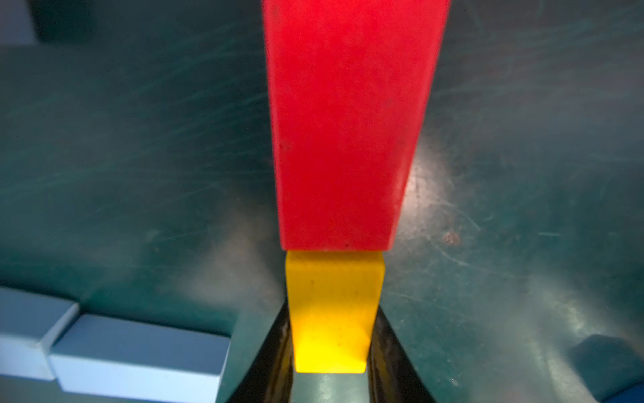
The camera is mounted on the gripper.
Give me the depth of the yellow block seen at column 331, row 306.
Roughly 6.9 cm from the viewpoint.
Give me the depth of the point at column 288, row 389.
Roughly 7.3 cm from the viewpoint.
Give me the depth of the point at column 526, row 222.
Roughly 7.6 cm from the viewpoint.
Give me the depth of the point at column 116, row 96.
Roughly 5.4 cm from the viewpoint.
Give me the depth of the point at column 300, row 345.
Roughly 7.7 cm from the viewpoint.
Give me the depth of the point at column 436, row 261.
Roughly 8.2 cm from the viewpoint.
